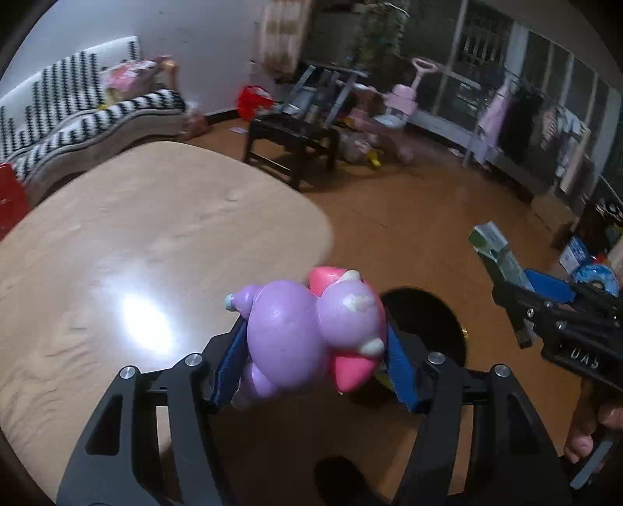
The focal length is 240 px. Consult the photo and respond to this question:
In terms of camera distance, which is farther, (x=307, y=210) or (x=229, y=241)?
(x=307, y=210)

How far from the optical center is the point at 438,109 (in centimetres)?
235.3

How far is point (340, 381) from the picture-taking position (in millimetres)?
88

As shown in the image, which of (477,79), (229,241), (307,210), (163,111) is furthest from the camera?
(477,79)

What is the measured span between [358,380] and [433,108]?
3351mm

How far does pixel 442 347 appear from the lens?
458 mm

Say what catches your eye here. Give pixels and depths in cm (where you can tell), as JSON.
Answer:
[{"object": "soft purple-and-pink squishy animal toy", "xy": [311, 341], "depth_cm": 8.5}, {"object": "oval light-wood table", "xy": [155, 241], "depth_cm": 22.2}, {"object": "silver-green cigarette pack", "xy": [497, 247]}]

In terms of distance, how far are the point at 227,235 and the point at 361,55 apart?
2324 millimetres

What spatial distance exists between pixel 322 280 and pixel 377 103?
66.78 inches

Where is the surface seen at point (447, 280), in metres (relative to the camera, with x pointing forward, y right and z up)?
(0.867, 0.554, -0.115)

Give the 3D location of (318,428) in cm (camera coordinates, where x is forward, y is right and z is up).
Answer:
(46.2, 1.3, -42.2)

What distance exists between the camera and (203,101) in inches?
61.23

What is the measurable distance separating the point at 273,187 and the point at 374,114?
1508 mm

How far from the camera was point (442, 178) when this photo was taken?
1.647 meters

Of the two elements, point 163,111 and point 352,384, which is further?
point 163,111

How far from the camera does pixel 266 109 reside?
73.91 inches

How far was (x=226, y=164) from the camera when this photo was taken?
35.7cm

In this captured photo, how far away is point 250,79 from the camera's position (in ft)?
5.818
